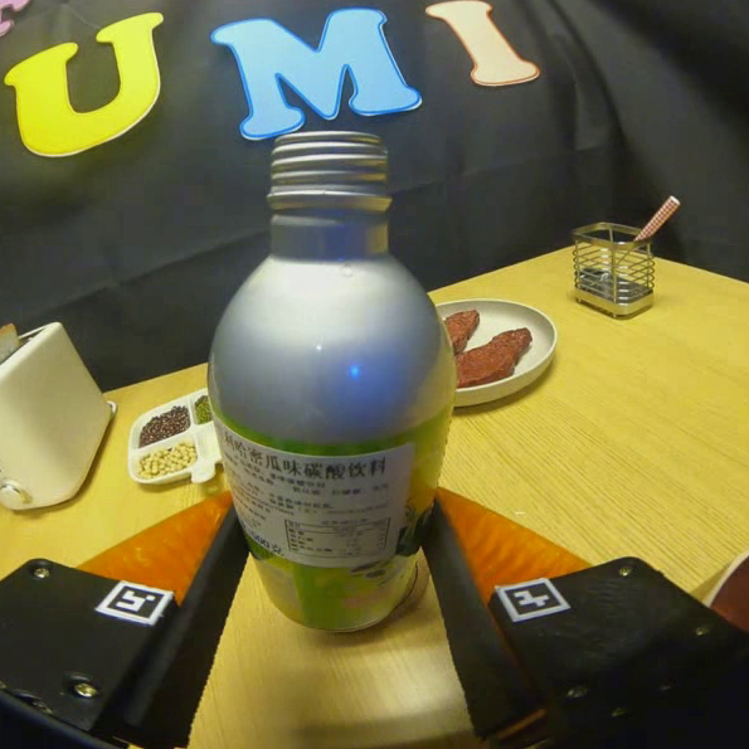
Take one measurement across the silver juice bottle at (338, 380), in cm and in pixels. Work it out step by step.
Physical size ≈ 5.6 cm
Edges: (209, 359), (453, 400)
Size in the image = √((453 − 209)² + (400 − 359)²) = 247 px
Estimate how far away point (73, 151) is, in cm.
51.1
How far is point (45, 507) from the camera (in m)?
0.307
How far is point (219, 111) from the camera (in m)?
0.567
